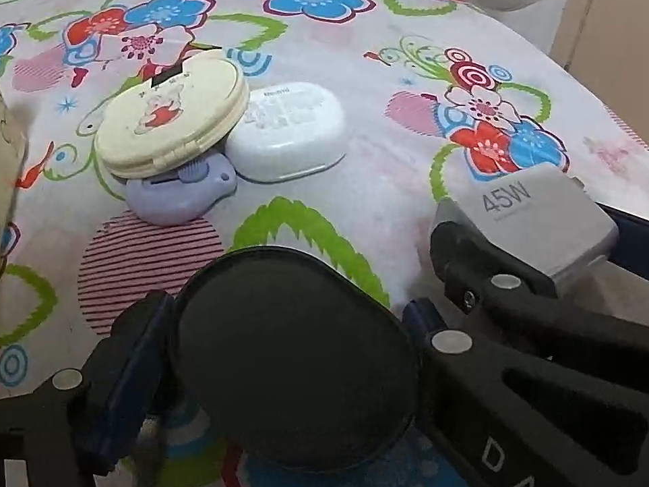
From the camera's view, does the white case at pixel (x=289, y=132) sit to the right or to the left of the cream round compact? right
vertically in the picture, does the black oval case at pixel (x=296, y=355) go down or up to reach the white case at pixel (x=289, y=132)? up
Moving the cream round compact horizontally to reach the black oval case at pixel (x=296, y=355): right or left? right
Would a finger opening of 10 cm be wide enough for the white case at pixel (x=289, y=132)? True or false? true
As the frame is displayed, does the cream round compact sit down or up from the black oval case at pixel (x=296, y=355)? up
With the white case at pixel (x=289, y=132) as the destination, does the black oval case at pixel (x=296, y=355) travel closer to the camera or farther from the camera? farther
